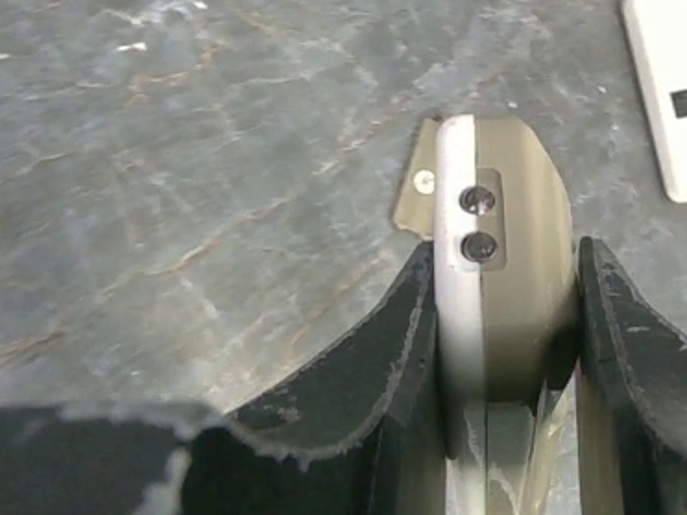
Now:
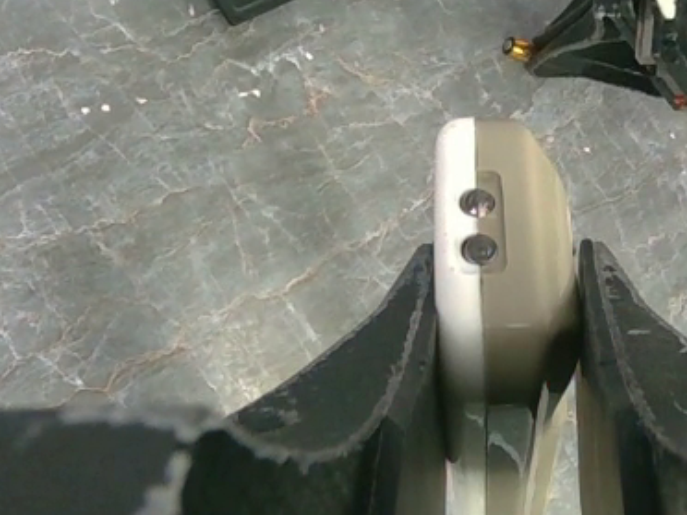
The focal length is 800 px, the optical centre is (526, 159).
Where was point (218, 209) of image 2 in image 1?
[98, 177]
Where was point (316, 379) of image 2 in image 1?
on the gripper
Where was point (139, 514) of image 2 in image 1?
on the gripper
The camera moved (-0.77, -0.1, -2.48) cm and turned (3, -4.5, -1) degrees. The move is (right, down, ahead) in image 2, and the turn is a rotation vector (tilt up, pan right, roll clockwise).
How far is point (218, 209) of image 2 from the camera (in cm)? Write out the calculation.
Match in image 1: (98, 177)
Lens distortion: small
Without the rotation = (98, 177) rotated by (-3, 4.5, 1) degrees = (174, 211)
Shift in x = 174 - 218 = -44 px
Pixels from centre = 174 - 526 = -352 px
Depth = (focal length * move right - pixels from centre * move ahead) / shift = (800 * (-0.77) - (-352) * (-2.48)) / (-44) = (-616 - 872.96) / (-44) = -1488.96 / (-44) = 33.8 cm
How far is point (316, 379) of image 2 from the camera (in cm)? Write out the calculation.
Match in image 1: it moves with the camera, so can't triangulate
Depth by eye ≈ 8.8 cm
